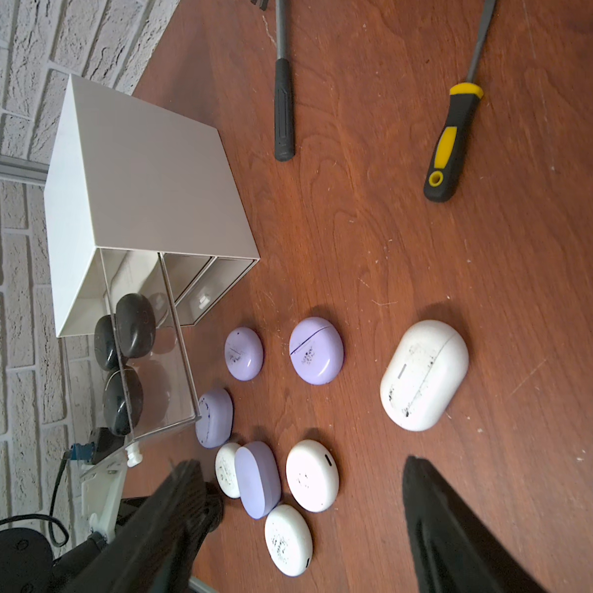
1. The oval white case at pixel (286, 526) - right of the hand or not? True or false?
False.
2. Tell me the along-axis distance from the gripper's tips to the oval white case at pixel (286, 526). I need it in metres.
0.105 meters.
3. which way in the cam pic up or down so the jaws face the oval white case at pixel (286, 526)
Down.
